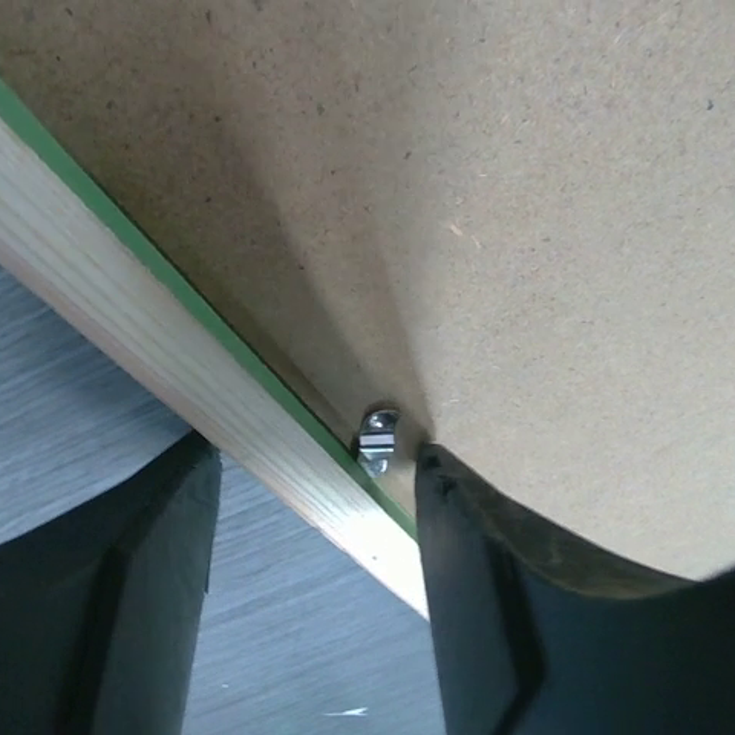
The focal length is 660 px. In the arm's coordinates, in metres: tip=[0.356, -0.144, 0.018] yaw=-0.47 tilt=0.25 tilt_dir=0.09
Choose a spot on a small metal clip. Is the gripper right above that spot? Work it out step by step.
Small metal clip: pixel (372, 447)
Going straight down, the gripper lands at: (311, 450)
Offset right in the image: about 0.013 m
Offset up in the image: about 0.003 m
Image right, in the arm's axes = (cos(yaw), sin(yaw)) = (cos(-0.47), sin(-0.47)) = (0.892, -0.453)
Image up, in the arm's axes = (-sin(yaw), cos(yaw)) = (0.453, 0.892)
Move = offset right * image right + offset up * image up = 0.013 * (0.892, -0.453) + 0.003 * (0.453, 0.892) = (0.013, -0.003) m
Goal = tip + move = (0.356, -0.144) + (0.013, -0.003) = (0.369, -0.147) m
Distance to move = sqrt(0.013^2 + (-0.003)^2) = 0.013 m
Lined up (within 0.02 m)? 0.013 < 0.02, so yes
